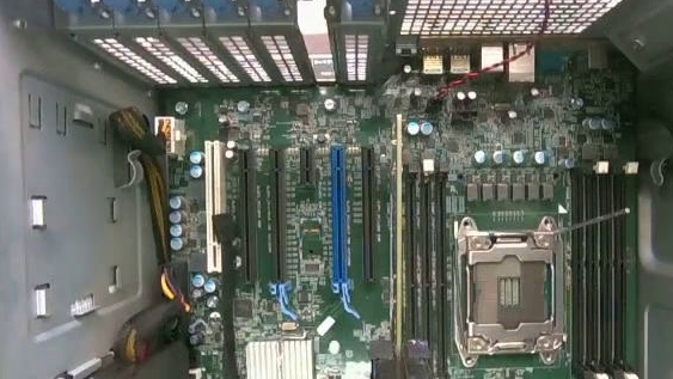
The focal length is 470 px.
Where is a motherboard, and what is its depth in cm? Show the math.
Location: (493, 249)
Edges: (171, 242), (635, 237)
Span in the image = sqrt((635 - 171)^2 + (242 - 237)^2) = 464 px
Physical span ≈ 31.8 cm
Distance from the camera = focal length * physical span / span in the image = 470 * 31.8 / 464 = 32.2 cm
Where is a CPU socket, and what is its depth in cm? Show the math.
Location: (508, 277)
Edges: (508, 233), (510, 353)
Span in the image = sqrt((510 - 508)^2 + (353 - 233)^2) = 120 px
Physical span ≈ 8.3 cm
Distance from the camera = focal length * physical span / span in the image = 470 * 8.3 / 120 = 32.5 cm
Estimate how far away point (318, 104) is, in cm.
32.0
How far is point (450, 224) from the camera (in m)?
0.322
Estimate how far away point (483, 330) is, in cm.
31.9
